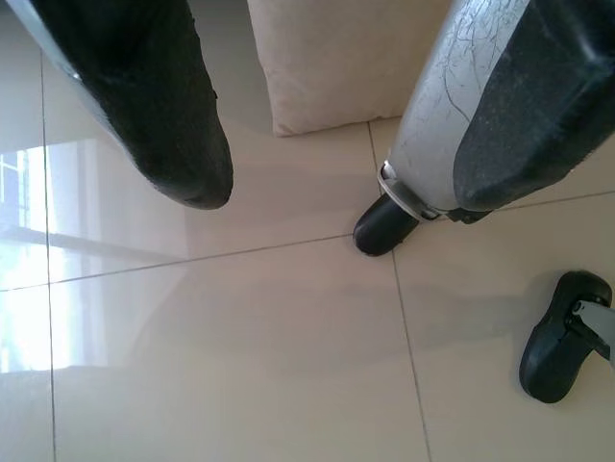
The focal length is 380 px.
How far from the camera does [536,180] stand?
0.075m

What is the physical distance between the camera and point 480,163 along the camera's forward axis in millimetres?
90

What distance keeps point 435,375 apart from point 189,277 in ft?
1.391

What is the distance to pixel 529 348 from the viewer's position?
0.581 m

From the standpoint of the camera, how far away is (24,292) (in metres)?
0.671

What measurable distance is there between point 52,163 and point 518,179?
82.6 cm

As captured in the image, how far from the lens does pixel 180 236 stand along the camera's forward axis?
66.0cm

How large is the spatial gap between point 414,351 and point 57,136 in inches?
29.25

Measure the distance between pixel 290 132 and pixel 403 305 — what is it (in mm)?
335

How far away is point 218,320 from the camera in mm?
629

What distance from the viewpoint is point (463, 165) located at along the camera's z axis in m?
0.100

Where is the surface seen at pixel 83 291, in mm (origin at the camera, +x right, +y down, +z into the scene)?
(-386, 97, 660)

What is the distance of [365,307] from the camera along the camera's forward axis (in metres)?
0.612

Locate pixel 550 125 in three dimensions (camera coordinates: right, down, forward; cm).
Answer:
(4.1, -1.9, 6.5)
